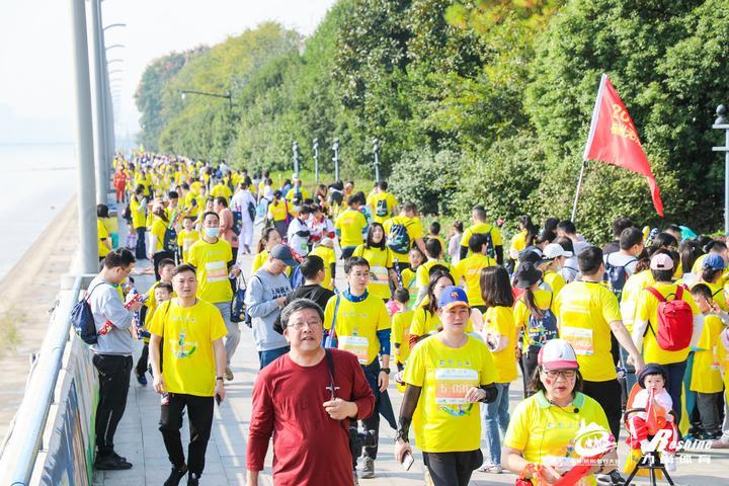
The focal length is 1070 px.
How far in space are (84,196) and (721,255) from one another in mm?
7756

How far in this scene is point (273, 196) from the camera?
22.6 metres

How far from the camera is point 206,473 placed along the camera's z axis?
8844 millimetres

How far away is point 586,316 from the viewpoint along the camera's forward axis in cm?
806

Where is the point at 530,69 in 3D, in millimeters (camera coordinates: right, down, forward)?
(4361, -4575, 28078)

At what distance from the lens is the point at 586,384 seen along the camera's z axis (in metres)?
8.14

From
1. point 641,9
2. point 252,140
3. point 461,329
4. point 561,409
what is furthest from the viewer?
point 252,140

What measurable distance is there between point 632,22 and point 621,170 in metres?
3.15

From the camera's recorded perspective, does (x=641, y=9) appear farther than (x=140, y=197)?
No

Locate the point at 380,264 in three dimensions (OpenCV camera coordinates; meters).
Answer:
(0.19, 0.26, 12.93)

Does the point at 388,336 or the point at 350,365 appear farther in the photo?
the point at 388,336

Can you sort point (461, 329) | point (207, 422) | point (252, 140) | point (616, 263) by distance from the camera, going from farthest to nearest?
point (252, 140), point (616, 263), point (207, 422), point (461, 329)

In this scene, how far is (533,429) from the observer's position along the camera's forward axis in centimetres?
525

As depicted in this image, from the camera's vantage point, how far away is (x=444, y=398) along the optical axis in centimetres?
657

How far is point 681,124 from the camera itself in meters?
21.7

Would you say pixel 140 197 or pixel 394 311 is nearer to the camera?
pixel 394 311

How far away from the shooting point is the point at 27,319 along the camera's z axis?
2383 centimetres

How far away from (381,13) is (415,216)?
29.1 m

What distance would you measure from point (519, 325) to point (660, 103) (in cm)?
1410

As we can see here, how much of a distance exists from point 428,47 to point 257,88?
41182 mm

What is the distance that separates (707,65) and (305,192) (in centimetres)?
896

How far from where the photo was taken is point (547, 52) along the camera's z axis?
25.4 meters

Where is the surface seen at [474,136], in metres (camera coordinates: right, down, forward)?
(3.28, -3.19, 31.84)
